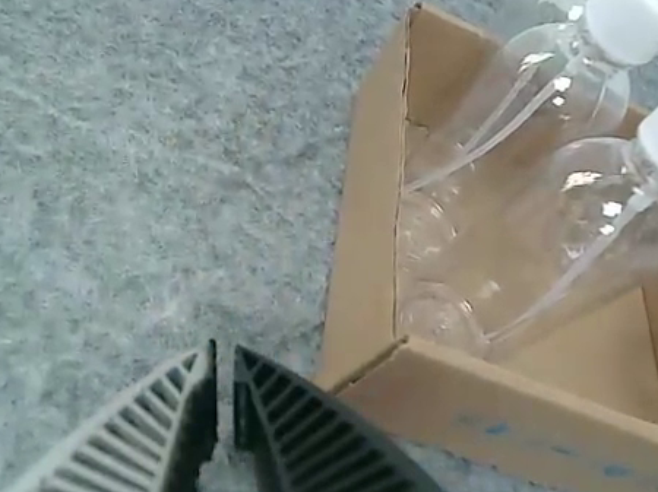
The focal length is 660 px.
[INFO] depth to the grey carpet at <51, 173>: 18.5 cm.
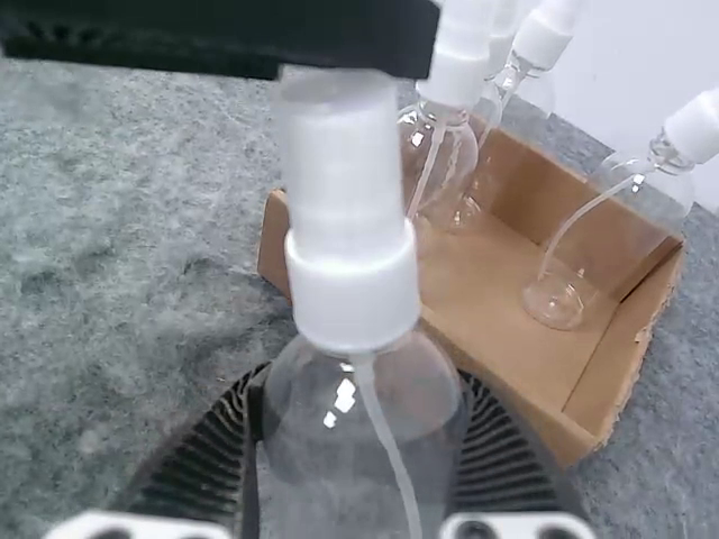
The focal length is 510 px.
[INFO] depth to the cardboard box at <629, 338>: 22.9 cm.
